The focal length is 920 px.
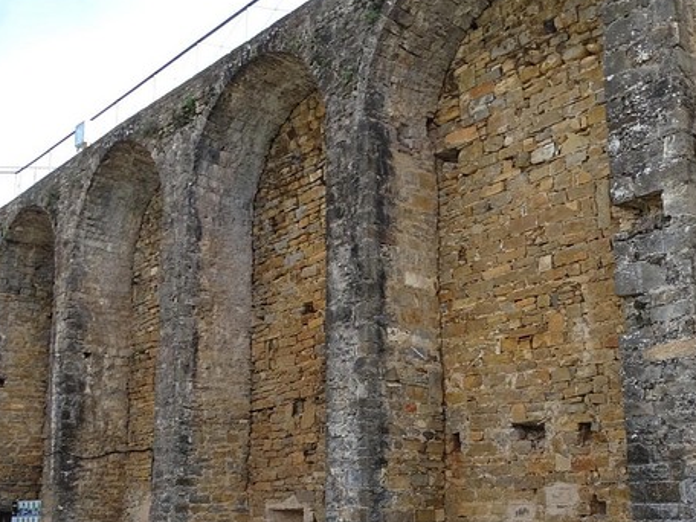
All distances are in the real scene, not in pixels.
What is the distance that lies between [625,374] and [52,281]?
47.1ft

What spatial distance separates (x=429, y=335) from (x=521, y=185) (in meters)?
1.88

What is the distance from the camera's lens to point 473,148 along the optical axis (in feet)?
32.7

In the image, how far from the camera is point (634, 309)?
6745mm

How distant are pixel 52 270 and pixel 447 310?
11.3 meters

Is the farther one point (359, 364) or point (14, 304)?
point (14, 304)

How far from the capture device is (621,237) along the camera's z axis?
22.9ft

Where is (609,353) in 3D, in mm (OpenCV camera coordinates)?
(2342, 821, 7988)

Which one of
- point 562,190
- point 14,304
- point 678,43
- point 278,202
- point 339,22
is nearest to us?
point 678,43

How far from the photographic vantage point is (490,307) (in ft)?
30.6

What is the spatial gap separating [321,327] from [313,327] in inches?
8.0

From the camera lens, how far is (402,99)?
10429 mm

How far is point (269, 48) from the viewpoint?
39.9 ft

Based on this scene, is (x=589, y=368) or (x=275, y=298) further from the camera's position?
(x=275, y=298)

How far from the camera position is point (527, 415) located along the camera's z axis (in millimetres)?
8660

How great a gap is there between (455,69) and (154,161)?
5.43 meters

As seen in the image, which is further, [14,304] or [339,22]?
[14,304]

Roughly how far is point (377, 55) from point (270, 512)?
5929 millimetres

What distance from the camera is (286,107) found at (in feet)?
42.9

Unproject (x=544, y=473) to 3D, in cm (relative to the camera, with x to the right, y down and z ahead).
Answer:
(185, 201, 841)

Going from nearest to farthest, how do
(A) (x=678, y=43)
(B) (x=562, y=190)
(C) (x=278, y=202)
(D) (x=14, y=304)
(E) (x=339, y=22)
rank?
(A) (x=678, y=43), (B) (x=562, y=190), (E) (x=339, y=22), (C) (x=278, y=202), (D) (x=14, y=304)

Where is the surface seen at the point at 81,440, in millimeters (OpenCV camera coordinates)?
(-4313, 2939, 15295)

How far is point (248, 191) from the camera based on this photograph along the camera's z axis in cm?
1343
